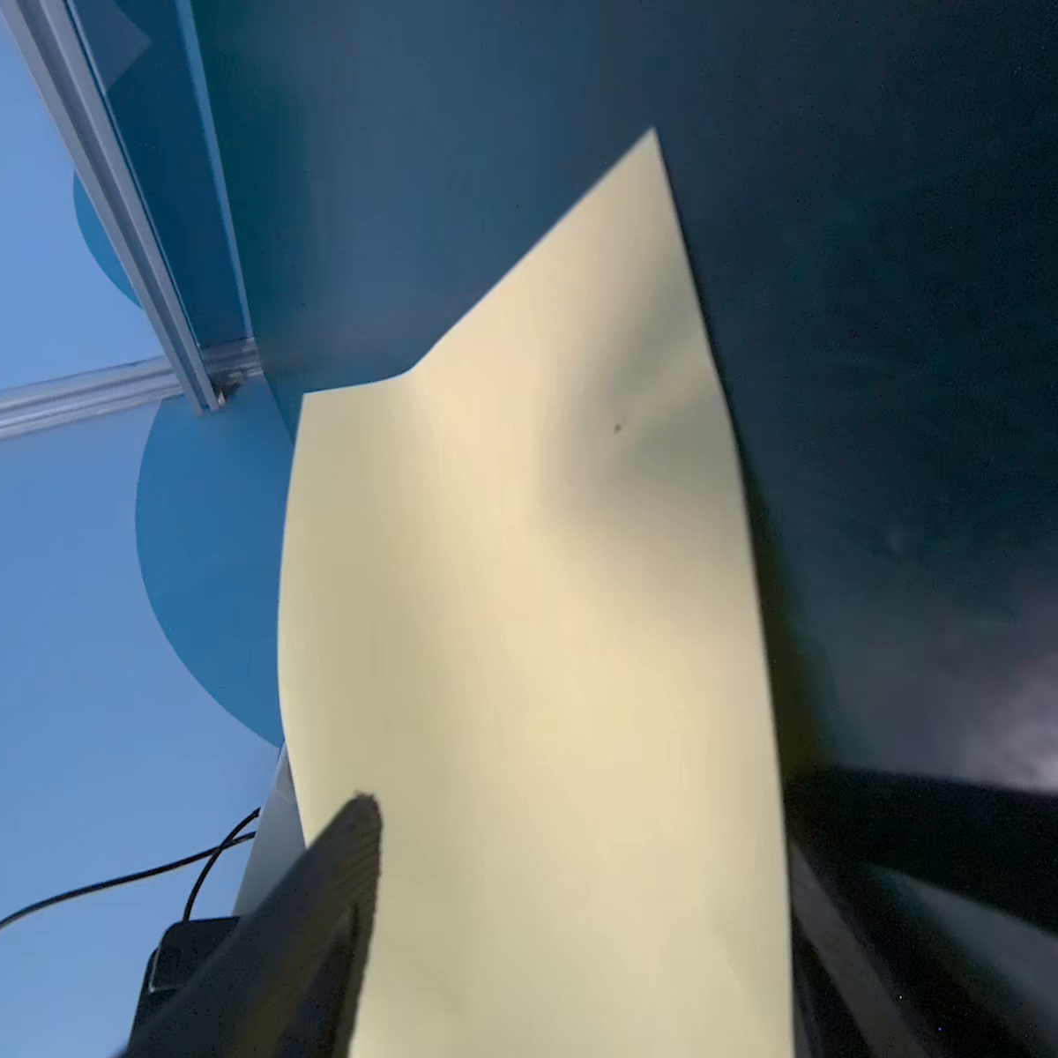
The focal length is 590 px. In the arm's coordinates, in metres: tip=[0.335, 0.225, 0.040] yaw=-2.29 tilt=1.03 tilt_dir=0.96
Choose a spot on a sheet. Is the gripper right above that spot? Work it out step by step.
Sheet: at (536, 596)
Where the gripper would land: (680, 754)
Offset right in the image ≈ -0.051 m
Offset up in the image ≈ -0.004 m
Image right, in the arm's axes = (cos(yaw), sin(yaw)) = (cos(-2.29), sin(-2.29)) = (-0.659, -0.752)
Image up, in the arm's axes = (-sin(yaw), cos(yaw)) = (0.752, -0.659)
Move = offset right × image right + offset up × image up = -0.051 × (-0.659, -0.752) + (-0.004) × (0.752, -0.659) = (0.031, 0.041) m
Target = tip + move = (0.335, 0.225) + (0.031, 0.041) = (0.366, 0.266) m
Length of the move = √(0.031² + 0.041²) = 0.051 m
Lined up (within 0.02 m)? 0.051 ≥ 0.02, so no
